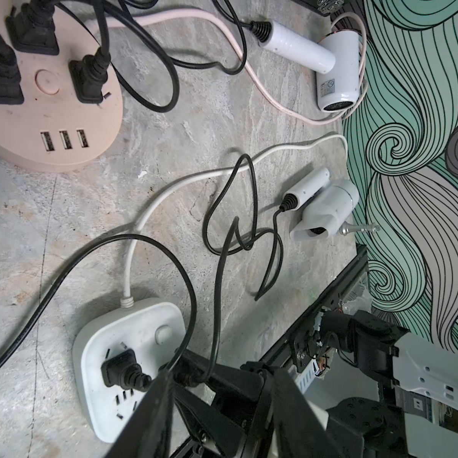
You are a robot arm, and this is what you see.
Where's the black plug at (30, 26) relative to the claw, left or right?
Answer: Left.
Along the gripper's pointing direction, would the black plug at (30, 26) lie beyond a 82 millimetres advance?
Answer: Yes.
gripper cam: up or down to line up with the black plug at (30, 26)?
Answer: Up.
